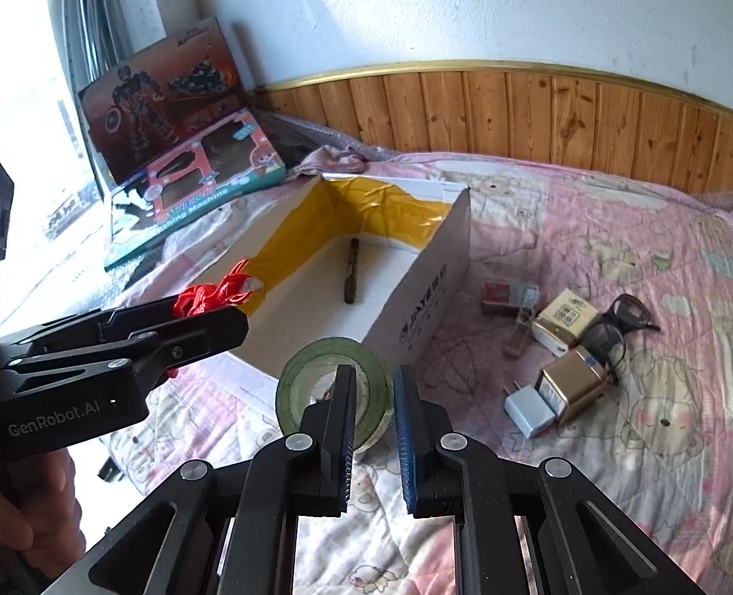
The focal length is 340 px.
Q: Is the surface at <416, 231> more in the foreground than the surface at <346, 370>?
A: no
Q: Of the surface at <465, 244> and the surface at <170, 194>, is the latter farther from the camera?
A: yes
Q: Quick check: how far is the surface at <416, 231> from the surface at <465, 244>?
A: 3.4 inches
Q: Is it the surface at <369, 33> or the surface at <253, 421> that's closer to the camera?
A: the surface at <253, 421>
Q: What's the distance to the surface at <152, 405> from the camera position?
A: 14.8 inches
